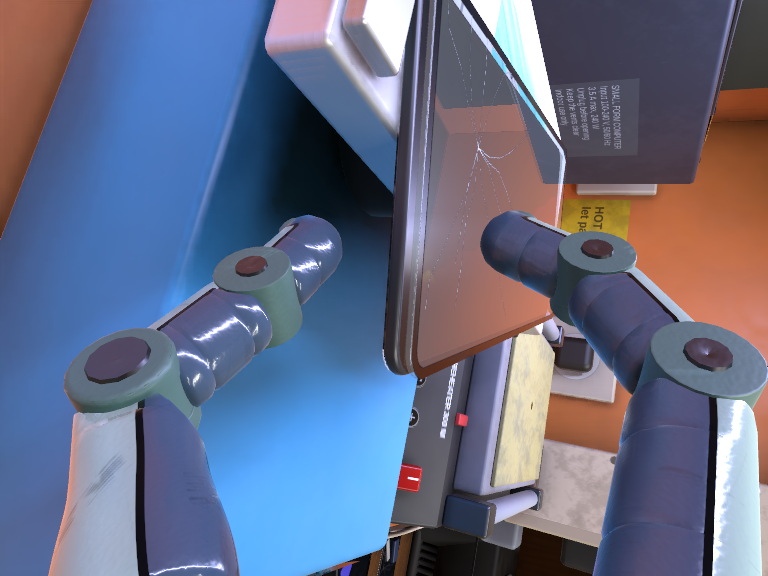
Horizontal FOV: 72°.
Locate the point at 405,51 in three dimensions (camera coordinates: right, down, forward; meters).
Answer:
(0.004, -0.039, 0.087)

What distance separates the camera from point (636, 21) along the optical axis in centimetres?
29.5

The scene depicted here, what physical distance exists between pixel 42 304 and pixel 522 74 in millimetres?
144

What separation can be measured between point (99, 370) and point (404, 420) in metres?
0.173

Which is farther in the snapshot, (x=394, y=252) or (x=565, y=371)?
(x=565, y=371)

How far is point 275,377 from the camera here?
0.141 metres

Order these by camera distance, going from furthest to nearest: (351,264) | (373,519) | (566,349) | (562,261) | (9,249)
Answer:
1. (566,349)
2. (373,519)
3. (351,264)
4. (9,249)
5. (562,261)

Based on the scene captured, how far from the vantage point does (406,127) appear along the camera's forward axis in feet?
0.285

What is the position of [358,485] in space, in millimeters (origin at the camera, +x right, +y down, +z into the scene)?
(-9, 71, 190)

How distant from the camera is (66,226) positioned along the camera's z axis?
0.130 metres

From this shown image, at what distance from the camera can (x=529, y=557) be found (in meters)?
1.066

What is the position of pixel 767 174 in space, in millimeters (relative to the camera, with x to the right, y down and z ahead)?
(394, -117, 546)

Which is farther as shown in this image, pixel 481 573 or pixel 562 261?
pixel 481 573

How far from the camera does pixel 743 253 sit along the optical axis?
534 mm

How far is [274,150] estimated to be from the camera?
0.435 feet

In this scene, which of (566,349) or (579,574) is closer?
(566,349)

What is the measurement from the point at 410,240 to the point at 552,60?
303mm

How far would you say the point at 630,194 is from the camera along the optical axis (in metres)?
0.592

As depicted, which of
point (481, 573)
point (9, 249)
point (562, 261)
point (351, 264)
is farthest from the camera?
point (481, 573)

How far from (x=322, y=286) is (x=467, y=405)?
0.160 metres

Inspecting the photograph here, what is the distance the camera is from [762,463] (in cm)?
47.9

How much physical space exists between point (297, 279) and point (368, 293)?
0.104 meters

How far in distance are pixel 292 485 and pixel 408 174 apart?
10.4cm
